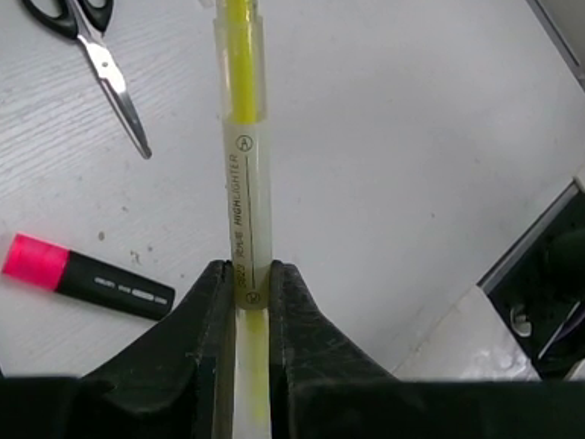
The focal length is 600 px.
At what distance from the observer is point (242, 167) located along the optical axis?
0.414 ft

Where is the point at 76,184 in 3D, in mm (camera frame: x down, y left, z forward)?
(-23, 141, 384)

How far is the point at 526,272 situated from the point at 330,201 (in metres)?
0.21

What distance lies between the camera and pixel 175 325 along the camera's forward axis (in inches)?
3.91

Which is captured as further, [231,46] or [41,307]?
[41,307]

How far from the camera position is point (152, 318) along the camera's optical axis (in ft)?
1.25

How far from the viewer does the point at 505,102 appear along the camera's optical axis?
2.036 ft

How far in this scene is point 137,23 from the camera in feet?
1.43

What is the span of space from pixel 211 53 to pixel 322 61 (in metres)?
0.10

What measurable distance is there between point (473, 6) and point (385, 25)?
5.42 inches

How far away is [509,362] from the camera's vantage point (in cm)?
52.2

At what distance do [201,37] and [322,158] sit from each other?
0.14 meters

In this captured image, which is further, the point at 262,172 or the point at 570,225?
the point at 570,225

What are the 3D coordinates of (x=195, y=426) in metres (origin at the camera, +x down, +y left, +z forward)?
(0.022, 0.011, 0.065)

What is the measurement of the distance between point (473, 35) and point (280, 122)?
276 mm

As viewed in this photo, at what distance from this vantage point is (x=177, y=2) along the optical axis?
0.46 metres

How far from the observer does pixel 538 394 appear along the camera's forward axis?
0.04 metres

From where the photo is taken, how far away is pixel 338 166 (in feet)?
1.61

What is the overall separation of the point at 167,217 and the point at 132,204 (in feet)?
0.08

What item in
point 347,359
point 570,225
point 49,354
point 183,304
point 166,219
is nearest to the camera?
point 347,359

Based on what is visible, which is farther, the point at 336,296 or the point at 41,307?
the point at 336,296

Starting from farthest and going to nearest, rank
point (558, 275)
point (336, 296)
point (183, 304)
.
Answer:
1. point (558, 275)
2. point (336, 296)
3. point (183, 304)

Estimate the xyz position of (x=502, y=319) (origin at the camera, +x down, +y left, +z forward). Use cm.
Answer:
(8.9, -18.7, 53.3)
